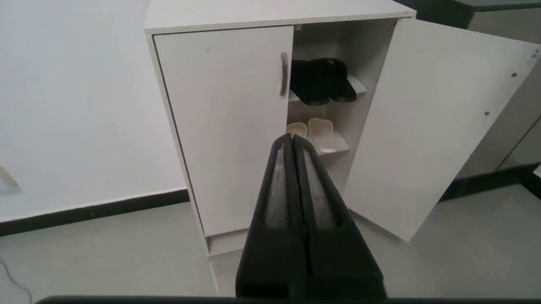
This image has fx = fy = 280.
The spot at pixel [532, 177] or the spot at pixel [232, 165], which one's closer?
=> the spot at pixel [232, 165]
The spot at pixel [404, 85] or the spot at pixel [503, 222], which one's closer?
=> the spot at pixel [404, 85]
The spot at pixel [101, 270] or the spot at pixel [438, 57], which one's closer?
=> the spot at pixel [438, 57]
So how far away from us is the spot at pixel [174, 113] in this picture?
=> ~0.567 m
how far the spot at pixel [174, 113] from the spot at pixel [438, 57]
=> ~0.561 m
Based on this photo, what's the distance between the spot at pixel [503, 222] and the spot at pixel [404, 85]?
=> ~0.999 m
